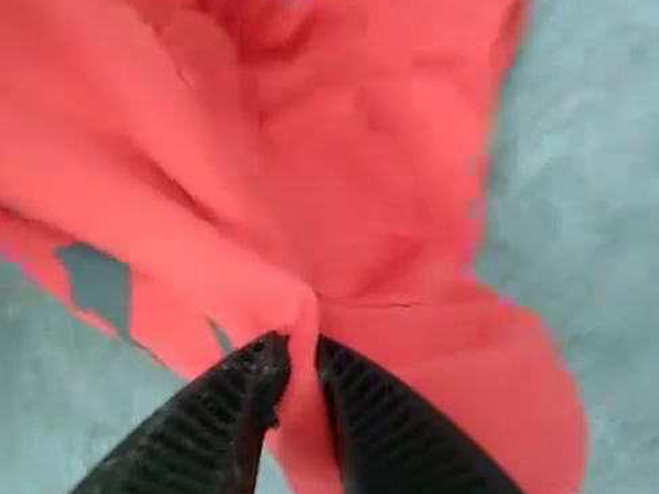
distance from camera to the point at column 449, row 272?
8.5 in

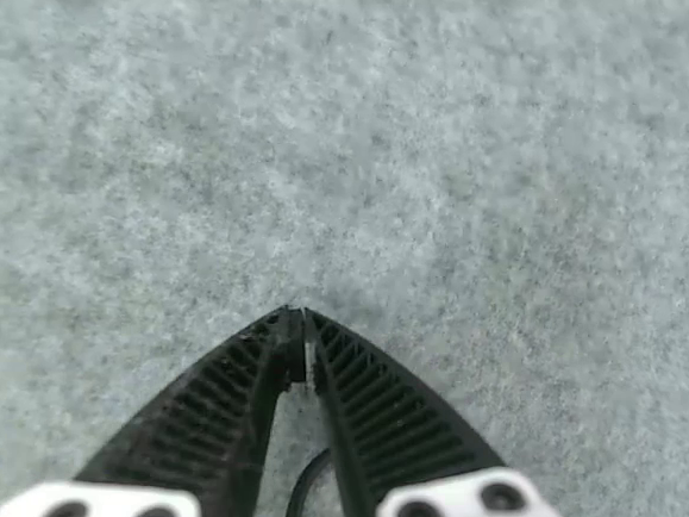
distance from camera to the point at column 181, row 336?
5.5 in

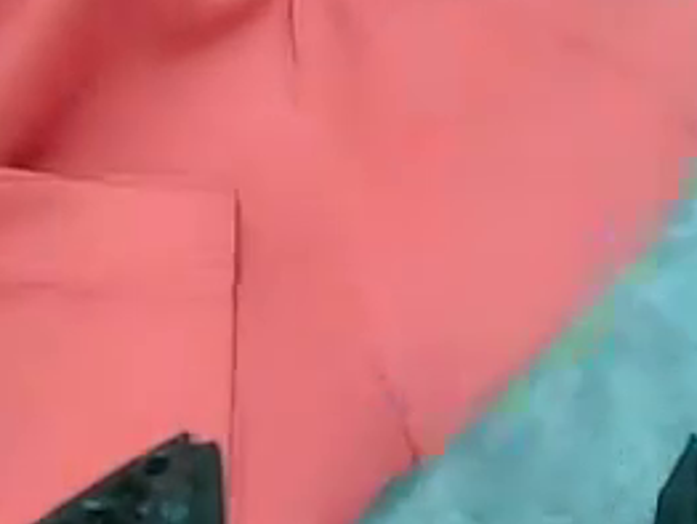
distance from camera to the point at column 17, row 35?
8.0 in

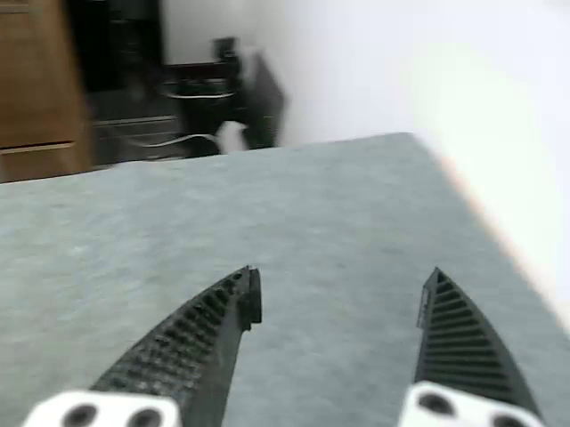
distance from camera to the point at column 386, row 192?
19.3 in

